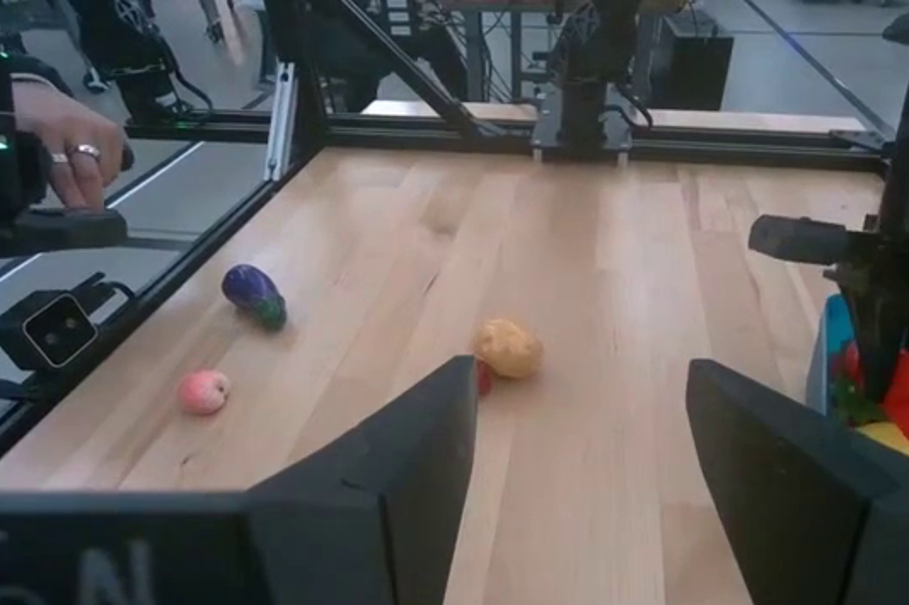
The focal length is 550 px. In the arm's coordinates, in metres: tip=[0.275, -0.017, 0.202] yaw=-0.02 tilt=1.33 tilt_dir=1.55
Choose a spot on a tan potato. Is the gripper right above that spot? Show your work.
Tan potato: pixel (505, 343)
Going straight down, the gripper lands: below the image
Gap right in the image ≈ -0.023 m
Gap up in the image ≈ 0.225 m
Image right, in the arm's axes = (cos(yaw), sin(yaw)) = (cos(-0.02), sin(-0.02)) = (1.000, -0.020)
Image up, in the arm's axes = (-sin(yaw), cos(yaw)) = (0.020, 1.000)
Move = gap right × image right + gap up × image up = -0.023 × (1.000, -0.020) + 0.225 × (0.020, 1.000) = (-0.018, 0.225) m
New position = tip + move = (0.275, -0.017) + (-0.018, 0.225) = (0.257, 0.208) m
Length of the move = √((-0.018)² + 0.225²) = 0.226 m
Lined up (within 0.02 m)? 0.226 ≥ 0.02, so no
